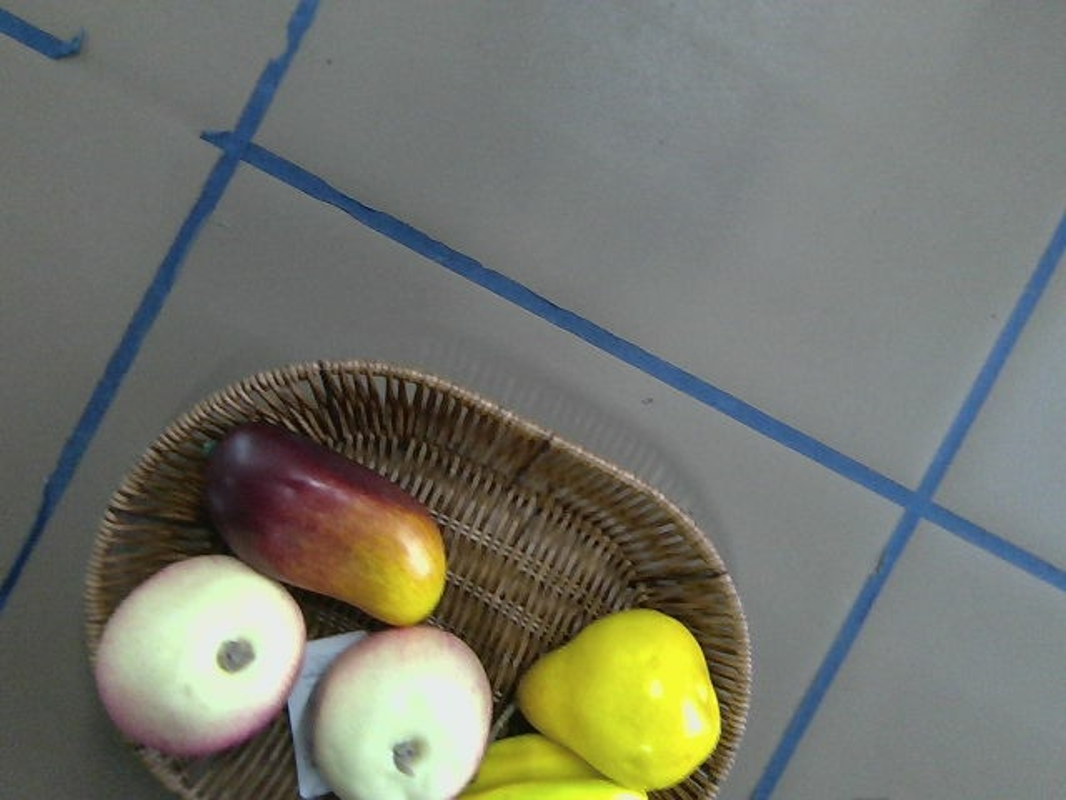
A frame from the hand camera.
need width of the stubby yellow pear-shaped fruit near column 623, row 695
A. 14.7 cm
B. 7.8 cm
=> B
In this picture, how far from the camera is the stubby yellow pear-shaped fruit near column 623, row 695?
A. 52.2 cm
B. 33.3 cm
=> B
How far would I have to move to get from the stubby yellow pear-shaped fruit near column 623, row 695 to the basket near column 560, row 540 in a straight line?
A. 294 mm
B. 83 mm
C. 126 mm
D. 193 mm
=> B
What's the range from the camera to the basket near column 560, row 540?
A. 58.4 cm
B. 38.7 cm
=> B
